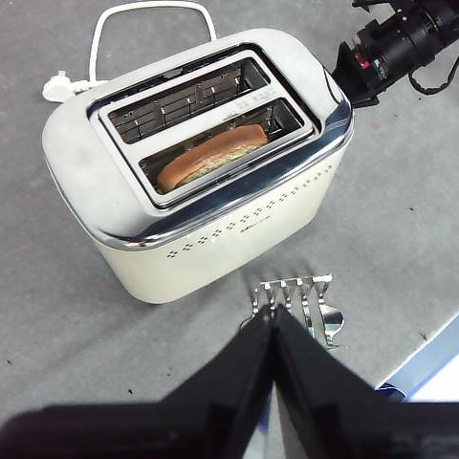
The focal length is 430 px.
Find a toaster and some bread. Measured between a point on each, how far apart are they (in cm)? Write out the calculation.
Toaster: pixel (168, 243), depth ≈ 32.3 cm
Bread: pixel (229, 145), depth ≈ 34.8 cm
Offset in the image plane ≈ 8.8 cm
Depth offset = 34.8 - 32.3 = 2.5 cm
Total distance = sqrt(offset in the image plane^2 + depth offset^2) = sqrt(8.8^2 + 2.5^2) = 9.1 cm
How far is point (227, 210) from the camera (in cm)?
33.4
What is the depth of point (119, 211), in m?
0.317
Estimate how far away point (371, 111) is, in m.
0.624
